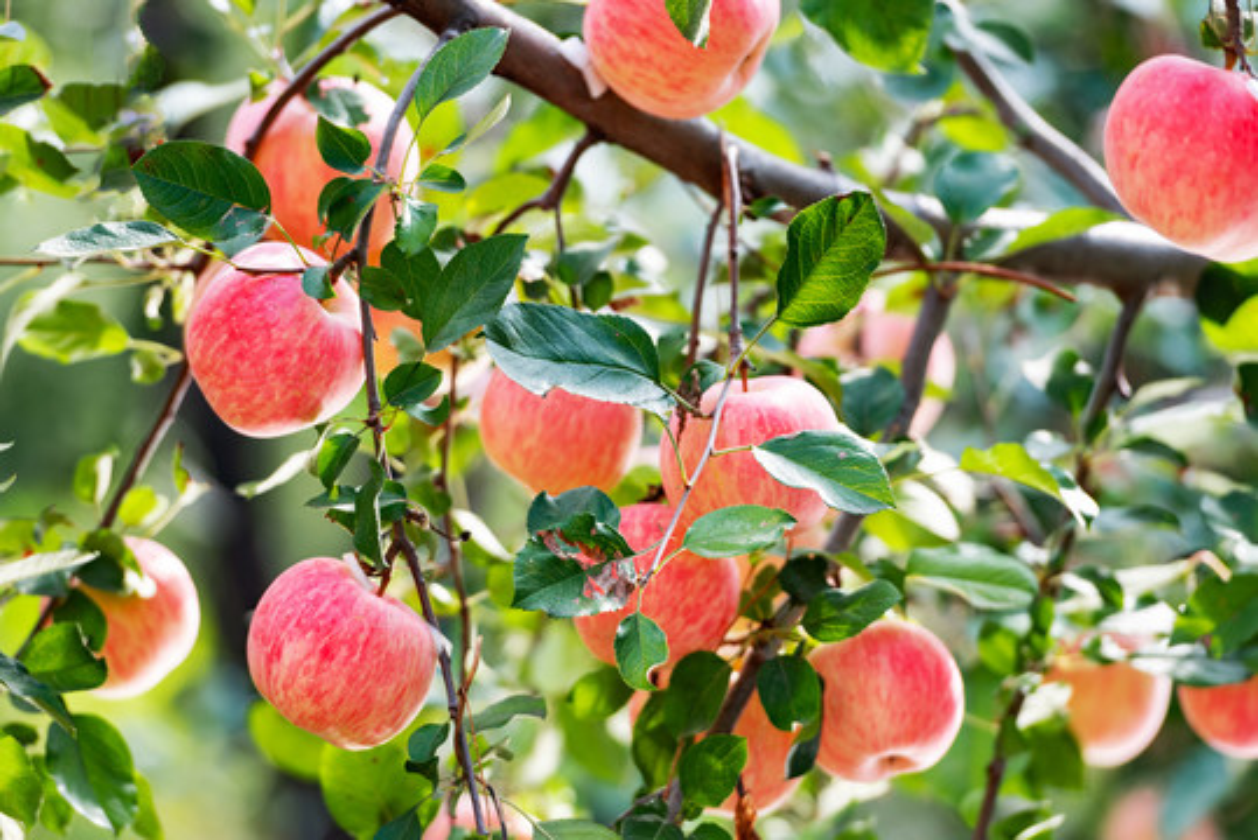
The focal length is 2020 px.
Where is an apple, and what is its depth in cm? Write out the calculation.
Pixel: (274, 346)
Edge pixels: (215, 274), (330, 416)
Apparent span = √((330 - 215)² + (416 - 274)²) = 183 px
Actual span ≈ 7.4 cm
Depth = focal length × actual span / apparent span = 2020 × 7.4 / 183 = 81.7 cm
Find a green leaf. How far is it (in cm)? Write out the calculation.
Pixel: (577, 355)
Edge pixels: (486, 327), (671, 397)
Apparent span = √((671 - 486)² + (397 - 327)²) = 198 px
Actual span ≈ 7.6 cm
Depth = focal length × actual span / apparent span = 2020 × 7.6 / 198 = 77.5 cm
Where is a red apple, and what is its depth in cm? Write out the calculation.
Pixel: (1189, 155)
Edge pixels: (1156, 59), (1224, 260)
Apparent span = √((1224 - 1156)² + (260 - 59)²) = 212 px
Actual span ≈ 8.7 cm
Depth = focal length × actual span / apparent span = 2020 × 8.7 / 212 = 82.9 cm
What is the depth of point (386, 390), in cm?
79.4
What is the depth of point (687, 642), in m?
0.881
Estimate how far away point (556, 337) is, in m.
0.777
